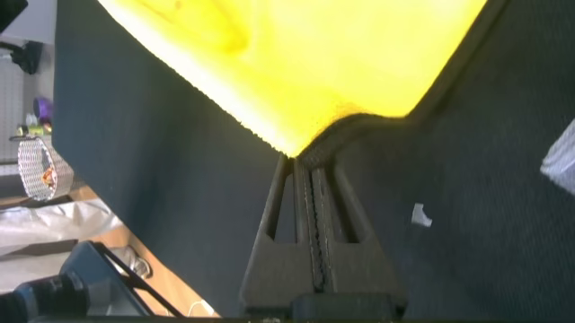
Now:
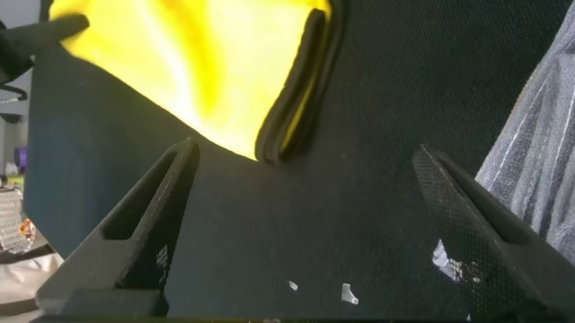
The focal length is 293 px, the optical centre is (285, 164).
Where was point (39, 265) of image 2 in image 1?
[63, 211]
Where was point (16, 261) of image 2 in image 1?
[41, 206]
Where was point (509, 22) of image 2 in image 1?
out of view
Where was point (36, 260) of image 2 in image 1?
[60, 207]
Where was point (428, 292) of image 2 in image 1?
[521, 211]
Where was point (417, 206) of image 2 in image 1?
[519, 115]
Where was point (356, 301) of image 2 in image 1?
[428, 223]
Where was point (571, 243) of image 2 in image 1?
out of view
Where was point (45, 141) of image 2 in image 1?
[74, 72]
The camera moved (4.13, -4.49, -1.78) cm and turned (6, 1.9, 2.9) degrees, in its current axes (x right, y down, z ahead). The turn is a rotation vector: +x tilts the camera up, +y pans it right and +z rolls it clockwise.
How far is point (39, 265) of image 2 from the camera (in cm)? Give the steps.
Match in image 1: (63, 211)
Lens distortion: small
Corrected for the turn = (63, 211) rotated by (-6, -1.9, -2.9) degrees = (45, 257)
Shift in y = 257 - 265 = -8 px, too small to triangulate
Depth by eye: about 129.8 cm
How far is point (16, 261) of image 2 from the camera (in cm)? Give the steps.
Match in image 1: (41, 206)
Lens distortion: small
Corrected for the turn = (41, 206) rotated by (-6, -1.9, -2.9) degrees = (21, 253)
Shift in y = 253 - 261 = -8 px, too small to triangulate
Depth by eye: about 130.0 cm
